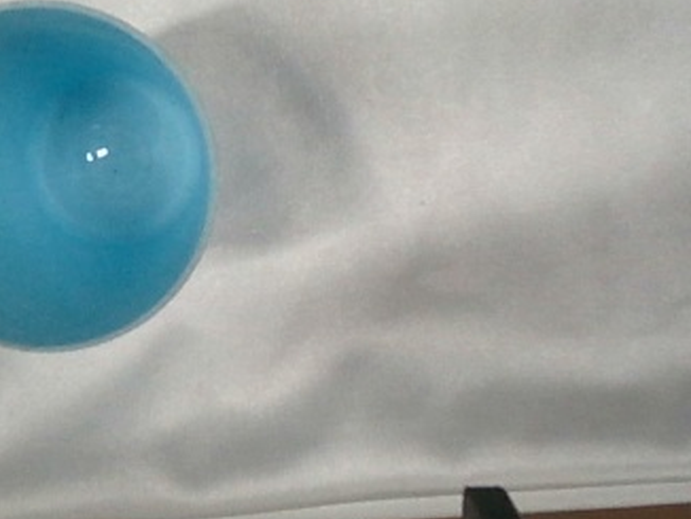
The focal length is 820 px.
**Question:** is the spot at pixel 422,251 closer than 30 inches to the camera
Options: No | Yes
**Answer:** Yes

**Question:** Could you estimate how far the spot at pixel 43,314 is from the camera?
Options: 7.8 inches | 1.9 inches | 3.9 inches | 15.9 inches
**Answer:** 7.8 inches

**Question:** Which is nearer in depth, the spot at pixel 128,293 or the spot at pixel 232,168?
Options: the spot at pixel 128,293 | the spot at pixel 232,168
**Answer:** the spot at pixel 128,293

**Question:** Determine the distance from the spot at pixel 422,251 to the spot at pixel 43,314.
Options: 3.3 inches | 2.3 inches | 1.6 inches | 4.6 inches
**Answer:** 4.6 inches

